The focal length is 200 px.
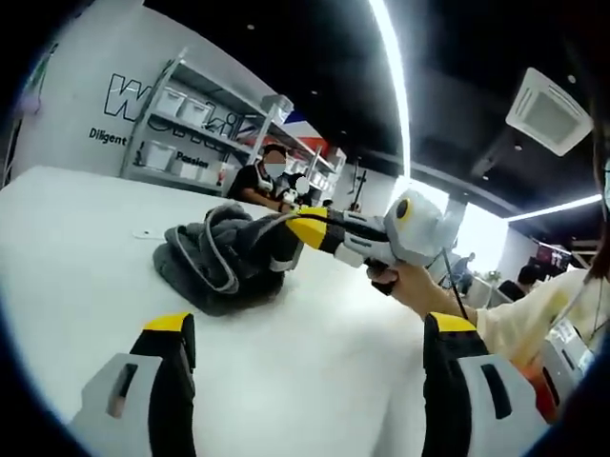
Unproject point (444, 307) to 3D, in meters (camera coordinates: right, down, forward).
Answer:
(0.194, 0.112, 0.224)

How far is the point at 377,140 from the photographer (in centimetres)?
439.4

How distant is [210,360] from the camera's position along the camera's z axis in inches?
5.18

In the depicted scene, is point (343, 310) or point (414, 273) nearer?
point (414, 273)

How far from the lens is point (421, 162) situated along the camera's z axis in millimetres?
4495

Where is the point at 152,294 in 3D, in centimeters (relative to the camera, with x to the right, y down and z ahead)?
(-17.5, 7.4, 16.7)

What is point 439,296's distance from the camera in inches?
9.08

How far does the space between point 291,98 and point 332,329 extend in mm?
4130

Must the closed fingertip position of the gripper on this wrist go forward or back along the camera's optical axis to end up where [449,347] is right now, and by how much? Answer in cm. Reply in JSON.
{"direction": "back", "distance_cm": 6.2}

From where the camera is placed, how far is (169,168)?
203.9 centimetres

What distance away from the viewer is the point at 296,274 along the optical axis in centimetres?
41.3

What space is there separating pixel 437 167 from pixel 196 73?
5.307 meters

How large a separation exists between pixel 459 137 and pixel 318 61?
2.747 m

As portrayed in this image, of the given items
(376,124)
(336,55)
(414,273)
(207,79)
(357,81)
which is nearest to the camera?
(414,273)

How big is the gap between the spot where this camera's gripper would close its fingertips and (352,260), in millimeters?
108

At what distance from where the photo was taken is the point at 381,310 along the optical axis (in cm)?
36.6

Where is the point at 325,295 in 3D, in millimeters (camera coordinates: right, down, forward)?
(31, 124, 358)

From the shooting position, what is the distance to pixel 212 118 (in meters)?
2.300

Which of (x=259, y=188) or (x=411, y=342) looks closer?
(x=411, y=342)

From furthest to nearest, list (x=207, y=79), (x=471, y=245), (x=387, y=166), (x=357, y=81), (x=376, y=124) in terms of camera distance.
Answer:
(x=387, y=166)
(x=471, y=245)
(x=376, y=124)
(x=357, y=81)
(x=207, y=79)

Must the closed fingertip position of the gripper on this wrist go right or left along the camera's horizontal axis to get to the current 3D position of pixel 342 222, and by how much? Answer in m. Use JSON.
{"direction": "right", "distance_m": 0.045}

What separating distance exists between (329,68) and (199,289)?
10.499ft

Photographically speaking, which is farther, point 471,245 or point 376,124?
point 471,245

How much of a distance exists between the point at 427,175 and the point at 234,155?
5077mm

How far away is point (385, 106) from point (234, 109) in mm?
2466

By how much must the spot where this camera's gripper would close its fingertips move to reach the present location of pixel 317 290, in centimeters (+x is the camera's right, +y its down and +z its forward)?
(2.0, 6.8, 24.7)

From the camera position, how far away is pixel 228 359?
0.142 metres
